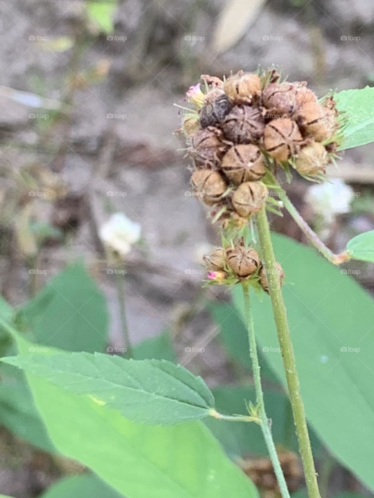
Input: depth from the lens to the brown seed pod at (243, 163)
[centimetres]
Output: around 8 cm
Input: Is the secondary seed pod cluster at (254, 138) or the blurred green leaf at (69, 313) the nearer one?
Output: the secondary seed pod cluster
